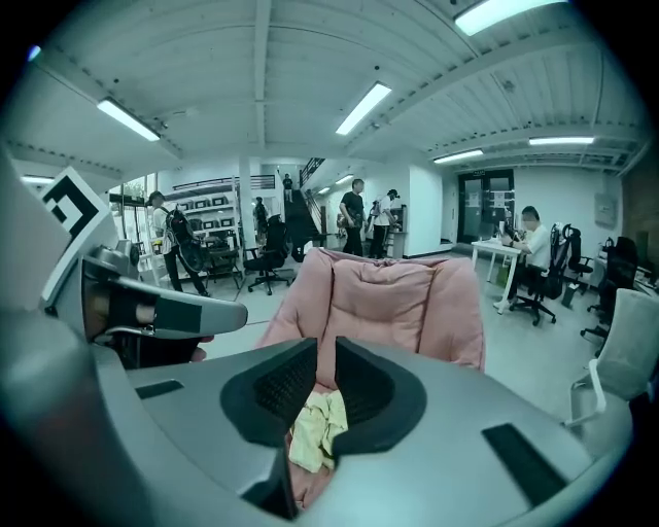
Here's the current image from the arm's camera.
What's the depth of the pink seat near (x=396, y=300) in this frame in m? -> ~0.49 metres
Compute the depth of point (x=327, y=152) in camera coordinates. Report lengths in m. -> ~3.35 metres
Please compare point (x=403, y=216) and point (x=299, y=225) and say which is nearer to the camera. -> point (x=299, y=225)
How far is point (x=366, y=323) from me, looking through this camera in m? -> ~0.53 metres
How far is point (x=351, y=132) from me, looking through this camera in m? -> ~2.70 metres
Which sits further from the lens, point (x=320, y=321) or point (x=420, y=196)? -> point (x=420, y=196)
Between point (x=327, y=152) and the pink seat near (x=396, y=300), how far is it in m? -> ~3.98 metres
